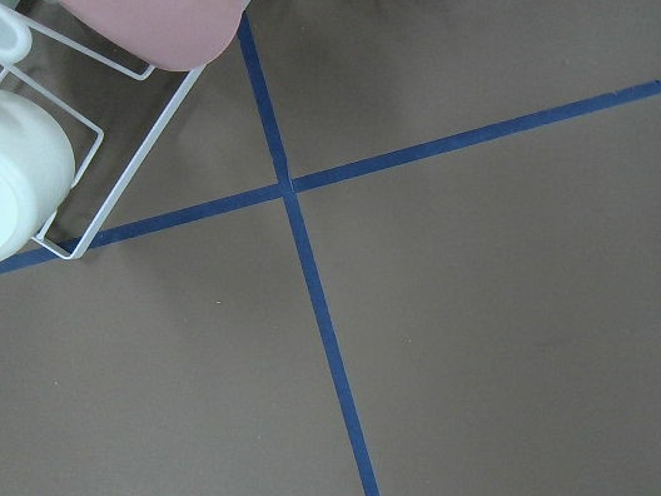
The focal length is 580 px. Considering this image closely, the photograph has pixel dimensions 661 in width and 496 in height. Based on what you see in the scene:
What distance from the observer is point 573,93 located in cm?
39.5

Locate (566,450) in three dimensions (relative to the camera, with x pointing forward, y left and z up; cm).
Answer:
(40.1, -16.7, -14.3)

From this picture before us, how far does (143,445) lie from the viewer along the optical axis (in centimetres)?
40.7

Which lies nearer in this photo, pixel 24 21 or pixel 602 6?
pixel 24 21

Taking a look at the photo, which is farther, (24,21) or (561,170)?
(561,170)

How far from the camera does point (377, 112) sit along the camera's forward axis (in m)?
0.398

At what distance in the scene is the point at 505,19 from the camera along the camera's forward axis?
395mm

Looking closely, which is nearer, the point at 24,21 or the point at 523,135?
the point at 24,21

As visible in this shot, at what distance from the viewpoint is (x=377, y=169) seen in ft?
1.309

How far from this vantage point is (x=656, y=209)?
1.298 feet

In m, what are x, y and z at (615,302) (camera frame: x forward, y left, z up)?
(0.398, -0.198, -0.038)

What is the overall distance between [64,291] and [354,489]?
9.60 inches

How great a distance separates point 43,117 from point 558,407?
36.7cm

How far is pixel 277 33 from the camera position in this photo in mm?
398

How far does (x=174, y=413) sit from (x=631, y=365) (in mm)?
322

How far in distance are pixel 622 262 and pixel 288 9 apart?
28.6cm

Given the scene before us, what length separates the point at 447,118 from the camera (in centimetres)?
39.7

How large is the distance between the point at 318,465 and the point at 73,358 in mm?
186

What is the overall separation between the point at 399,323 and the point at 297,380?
0.268ft

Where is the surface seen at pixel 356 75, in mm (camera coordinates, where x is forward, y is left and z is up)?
(398, -17, 116)

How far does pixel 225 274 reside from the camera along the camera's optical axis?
403 millimetres
